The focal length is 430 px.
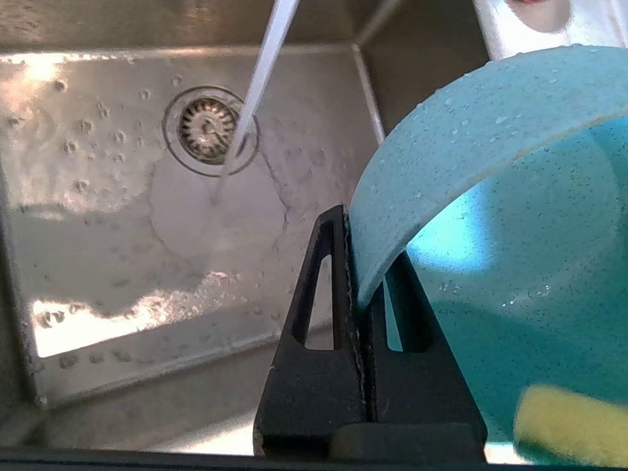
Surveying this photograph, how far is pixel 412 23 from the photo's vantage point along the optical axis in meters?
0.526

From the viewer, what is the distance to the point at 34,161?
45.0 cm

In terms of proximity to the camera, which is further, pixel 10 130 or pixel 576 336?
pixel 10 130

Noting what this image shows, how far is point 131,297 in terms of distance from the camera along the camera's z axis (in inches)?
18.20

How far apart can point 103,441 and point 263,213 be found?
29.3 cm

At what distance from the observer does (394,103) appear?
57.7 centimetres

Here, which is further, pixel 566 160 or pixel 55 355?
pixel 55 355

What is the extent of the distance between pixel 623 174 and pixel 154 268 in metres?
0.440

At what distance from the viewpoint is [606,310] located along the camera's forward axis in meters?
0.161

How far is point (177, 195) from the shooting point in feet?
1.641

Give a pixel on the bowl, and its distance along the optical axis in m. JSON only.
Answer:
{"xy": [541, 261], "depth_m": 0.168}

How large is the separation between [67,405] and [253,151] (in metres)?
0.347

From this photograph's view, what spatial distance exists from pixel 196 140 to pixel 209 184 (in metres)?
0.058

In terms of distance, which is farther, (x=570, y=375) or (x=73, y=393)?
(x=73, y=393)

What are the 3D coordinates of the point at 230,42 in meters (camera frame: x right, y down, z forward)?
(-0.107, -0.246, 0.543)

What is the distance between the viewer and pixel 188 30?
1.645 ft

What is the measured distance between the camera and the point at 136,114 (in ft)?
1.634

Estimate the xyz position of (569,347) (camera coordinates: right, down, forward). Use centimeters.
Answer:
(9.9, 4.3, 16.4)
